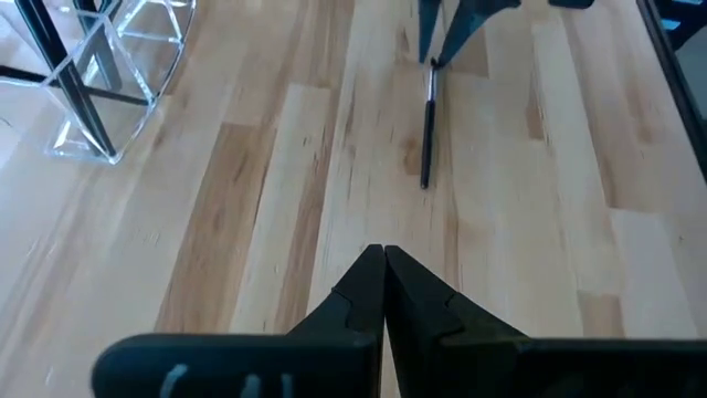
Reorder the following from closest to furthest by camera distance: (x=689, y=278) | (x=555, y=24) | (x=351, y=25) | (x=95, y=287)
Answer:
(x=95, y=287)
(x=689, y=278)
(x=351, y=25)
(x=555, y=24)

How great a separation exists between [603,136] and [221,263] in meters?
0.326

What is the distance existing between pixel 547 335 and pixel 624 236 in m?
0.106

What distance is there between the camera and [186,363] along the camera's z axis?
0.034 metres

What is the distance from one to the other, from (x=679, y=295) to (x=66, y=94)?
43.0 centimetres

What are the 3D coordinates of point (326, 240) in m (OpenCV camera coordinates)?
(-0.020, 0.026, 0.243)

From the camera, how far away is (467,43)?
34.4 centimetres

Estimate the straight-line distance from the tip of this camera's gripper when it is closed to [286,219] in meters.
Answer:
0.149

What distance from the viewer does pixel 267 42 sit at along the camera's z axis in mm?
319

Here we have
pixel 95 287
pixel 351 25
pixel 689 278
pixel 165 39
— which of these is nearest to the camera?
pixel 95 287

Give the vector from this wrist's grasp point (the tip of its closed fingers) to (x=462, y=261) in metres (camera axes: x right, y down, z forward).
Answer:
(0.063, 0.021, 0.136)

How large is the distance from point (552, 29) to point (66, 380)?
487 mm

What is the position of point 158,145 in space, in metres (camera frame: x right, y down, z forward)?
(-0.146, -0.042, 0.263)

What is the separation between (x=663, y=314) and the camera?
0.241m

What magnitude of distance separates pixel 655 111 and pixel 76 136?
48.8cm

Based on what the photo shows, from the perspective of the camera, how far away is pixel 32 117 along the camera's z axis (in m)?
0.262

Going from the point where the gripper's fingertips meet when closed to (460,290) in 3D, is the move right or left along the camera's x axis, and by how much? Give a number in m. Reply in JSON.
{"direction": "right", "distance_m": 0.059}

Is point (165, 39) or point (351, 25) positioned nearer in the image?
point (165, 39)

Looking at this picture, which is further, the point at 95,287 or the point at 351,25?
the point at 351,25

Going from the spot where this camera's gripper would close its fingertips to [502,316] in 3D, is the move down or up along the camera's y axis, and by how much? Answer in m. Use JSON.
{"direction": "down", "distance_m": 0.055}

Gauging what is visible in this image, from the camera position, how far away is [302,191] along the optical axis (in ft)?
0.844

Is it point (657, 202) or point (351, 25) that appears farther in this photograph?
point (351, 25)

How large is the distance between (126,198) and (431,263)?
0.213m

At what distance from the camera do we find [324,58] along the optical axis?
317 mm

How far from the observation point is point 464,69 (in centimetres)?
32.8

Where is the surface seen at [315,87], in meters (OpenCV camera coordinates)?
(-0.034, -0.097, 0.301)

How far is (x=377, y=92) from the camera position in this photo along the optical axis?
30.5 cm
